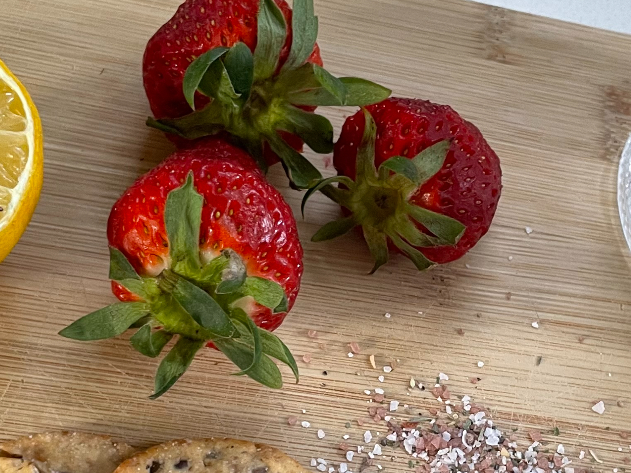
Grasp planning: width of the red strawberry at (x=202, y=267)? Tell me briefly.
The span of the red strawberry at (x=202, y=267) from edge to edge is 3.5 cm.
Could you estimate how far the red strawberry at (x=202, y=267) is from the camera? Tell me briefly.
From where the picture was taken, the red strawberry at (x=202, y=267) is about 27.6 cm away.
